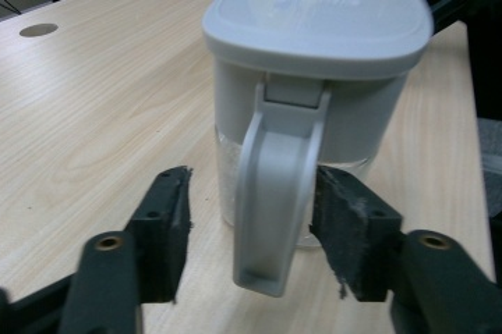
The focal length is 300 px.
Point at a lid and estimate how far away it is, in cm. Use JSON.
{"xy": [353, 39], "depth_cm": 8.3}
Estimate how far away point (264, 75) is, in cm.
8.9
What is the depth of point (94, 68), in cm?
32.1
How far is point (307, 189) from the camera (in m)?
0.091
